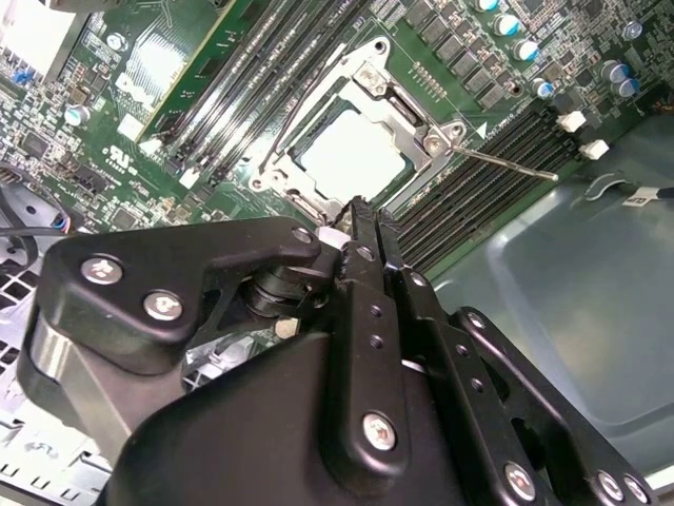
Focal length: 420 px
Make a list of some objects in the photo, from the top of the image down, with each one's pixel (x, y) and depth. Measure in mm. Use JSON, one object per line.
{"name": "cylindrical capacitor", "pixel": [507, 24], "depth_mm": 179}
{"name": "cylindrical capacitor", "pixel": [524, 50], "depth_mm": 184}
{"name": "cylindrical capacitor", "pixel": [613, 71], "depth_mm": 187}
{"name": "cylindrical capacitor", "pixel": [631, 86], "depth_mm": 189}
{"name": "cylindrical capacitor", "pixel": [542, 89], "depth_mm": 192}
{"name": "green motherboard", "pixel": [156, 113], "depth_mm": 179}
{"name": "cylindrical capacitor", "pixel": [74, 115], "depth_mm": 207}
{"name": "white plastic connector", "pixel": [572, 121], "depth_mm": 189}
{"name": "white plastic connector", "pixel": [595, 150], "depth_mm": 196}
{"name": "black cable", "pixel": [26, 231], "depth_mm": 235}

